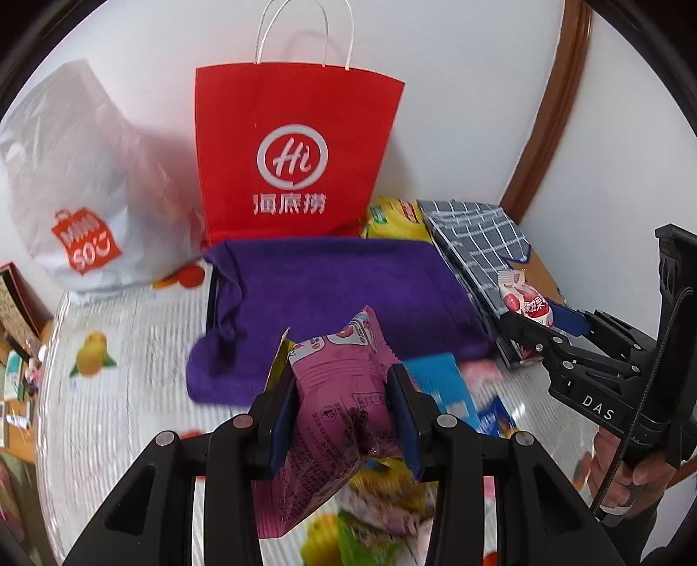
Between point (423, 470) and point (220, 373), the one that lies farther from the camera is point (220, 373).
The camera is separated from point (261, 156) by 26.6cm.
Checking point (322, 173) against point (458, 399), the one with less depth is point (458, 399).
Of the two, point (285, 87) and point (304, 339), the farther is point (304, 339).
